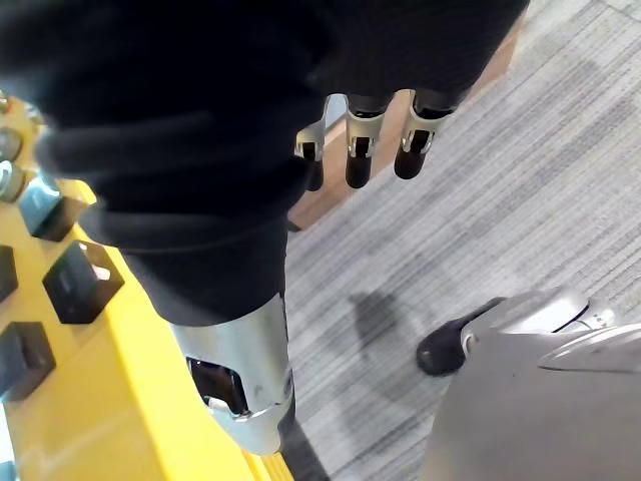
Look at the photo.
Q1. Based on this photo, what's the distance between the surface at <547, 118> and the grey carpet floor seen at <521, 180>, in cm?
A1. 12.2

Q2. distance camera the surface at <547, 118>
Report lengths in cm.
A2. 54.5

Q3. Range to the grey carpet floor seen at <521, 180>, in cm?
A3. 54.2

Q4. Estimate depth: the surface at <256, 448>. Report lengths in cm.
A4. 8.3

Q5. Estimate, in the real 3D scene, the distance from the surface at <620, 61> to the surface at <369, 115>. Report lengths in cm.
A5. 69.2

Q6. Find which of the surface at <369, 115> and the surface at <572, 47> lies farther from the camera.
A6. surface at <572, 47>

Q7. What depth does the camera see the surface at <402, 341> at, in cm?
A7. 56.6

Q8. Compute the norm of the vector from the surface at <402, 341> to the surface at <572, 47>. Report lengths in cm.
A8. 62.1

